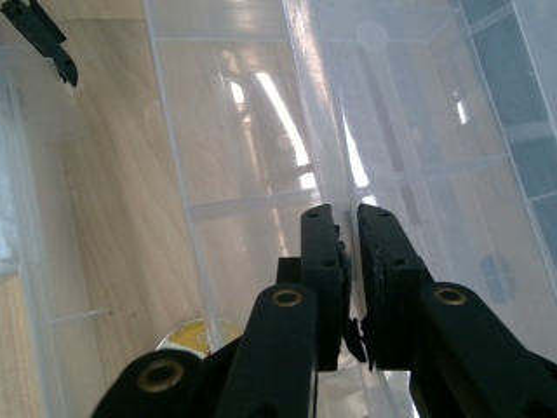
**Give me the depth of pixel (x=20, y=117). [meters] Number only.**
0.185

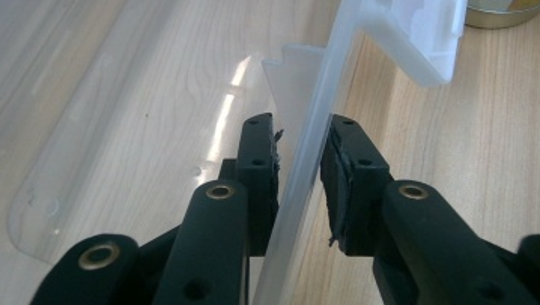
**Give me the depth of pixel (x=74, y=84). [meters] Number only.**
0.226

